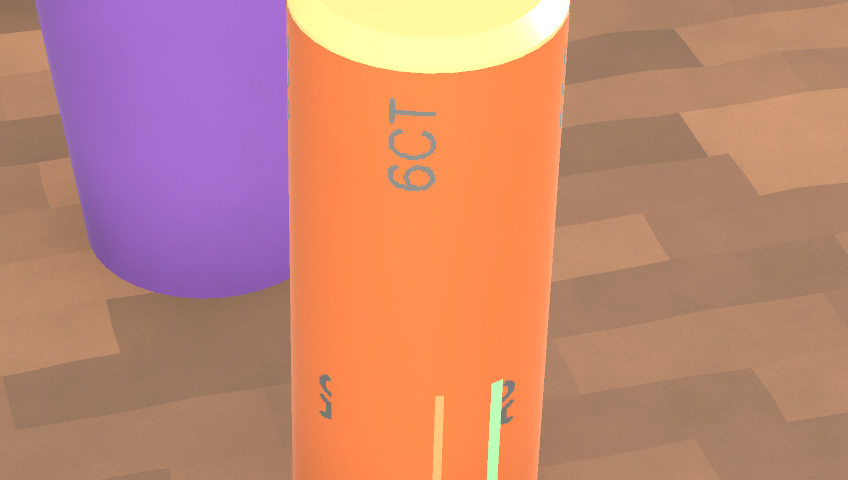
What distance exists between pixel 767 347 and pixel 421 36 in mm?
177

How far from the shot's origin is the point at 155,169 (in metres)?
0.552

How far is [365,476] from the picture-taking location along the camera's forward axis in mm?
485

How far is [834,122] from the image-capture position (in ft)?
2.123

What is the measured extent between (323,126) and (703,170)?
208 mm

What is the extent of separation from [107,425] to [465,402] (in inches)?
4.16

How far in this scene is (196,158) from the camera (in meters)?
0.548

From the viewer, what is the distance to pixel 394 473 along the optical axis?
0.483m

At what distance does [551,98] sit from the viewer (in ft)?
1.457

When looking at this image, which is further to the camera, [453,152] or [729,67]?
[729,67]

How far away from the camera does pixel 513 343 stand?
1.547 ft

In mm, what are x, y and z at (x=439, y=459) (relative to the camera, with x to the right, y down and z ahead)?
(3, 44, 480)

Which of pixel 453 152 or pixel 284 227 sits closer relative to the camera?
pixel 453 152

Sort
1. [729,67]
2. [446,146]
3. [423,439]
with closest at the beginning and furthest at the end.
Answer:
[446,146], [423,439], [729,67]

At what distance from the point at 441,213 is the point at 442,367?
0.037 metres

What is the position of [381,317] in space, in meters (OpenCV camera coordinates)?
(-0.008, 0.015, 0.459)

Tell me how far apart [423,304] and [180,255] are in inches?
5.04

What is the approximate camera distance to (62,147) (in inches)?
24.77

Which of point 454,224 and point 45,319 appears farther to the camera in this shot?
point 45,319

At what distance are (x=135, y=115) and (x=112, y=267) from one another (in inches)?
2.23

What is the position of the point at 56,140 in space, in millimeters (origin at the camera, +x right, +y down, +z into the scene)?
(-97, -26, 632)

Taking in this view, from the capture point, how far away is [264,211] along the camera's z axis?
0.565 m

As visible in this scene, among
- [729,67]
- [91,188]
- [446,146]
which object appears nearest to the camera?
[446,146]
